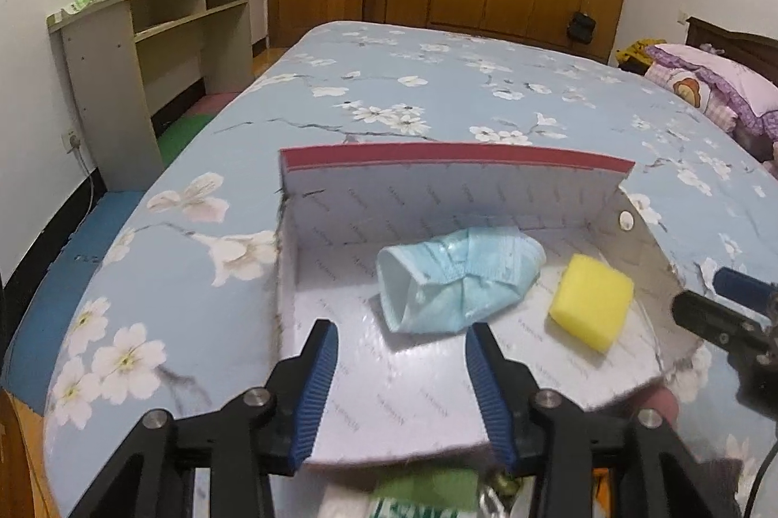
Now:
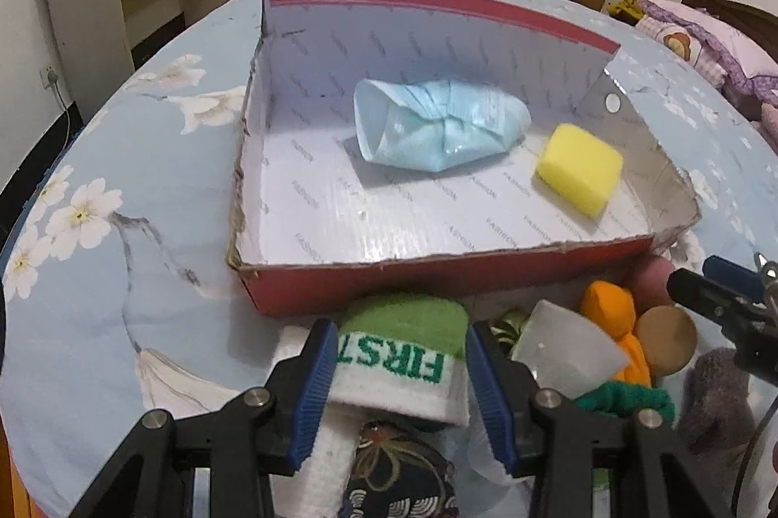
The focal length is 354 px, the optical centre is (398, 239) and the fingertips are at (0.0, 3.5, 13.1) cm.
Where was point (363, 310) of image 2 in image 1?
[392, 479]
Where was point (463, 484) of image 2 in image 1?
out of view
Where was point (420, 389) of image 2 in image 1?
out of view
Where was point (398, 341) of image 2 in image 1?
[422, 505]
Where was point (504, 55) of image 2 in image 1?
[521, 191]
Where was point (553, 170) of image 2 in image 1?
[565, 316]
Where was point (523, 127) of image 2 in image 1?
[539, 266]
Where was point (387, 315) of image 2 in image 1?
[413, 484]
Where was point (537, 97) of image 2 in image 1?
[553, 222]
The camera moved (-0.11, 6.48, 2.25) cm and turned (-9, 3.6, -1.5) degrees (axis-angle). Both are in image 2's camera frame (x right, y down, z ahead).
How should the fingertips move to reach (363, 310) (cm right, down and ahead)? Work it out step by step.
Same point in image 1: (392, 479)
Lens distortion: too large to triangulate
Depth: about 13.1 cm
Right of the camera = (x - centre x) * depth / focal length = (363 - 398) * 13.1 / 354 = -1.3 cm
Down from the camera = (y - centre y) * depth / focal length = (310 - 239) * 13.1 / 354 = 2.6 cm
Offset = (right, down, depth) - fingertips = (-1.3, 2.6, 13.1) - (0.0, 3.5, 13.1) = (-1.3, -0.9, 0.0) cm
Would closing now pinch that exact spot? yes
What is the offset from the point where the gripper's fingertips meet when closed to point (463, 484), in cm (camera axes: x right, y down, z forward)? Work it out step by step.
Same point in image 1: out of view, so can't triangulate
Depth: about 12.1 cm
Right of the camera: about 2.7 cm
Down from the camera: about 10.3 cm
Offset = (right, down, depth) - fingertips = (2.7, 10.3, 12.1) - (0.0, 3.5, 13.1) = (2.7, 6.8, -1.0) cm
Would closing now pinch that exact spot? no
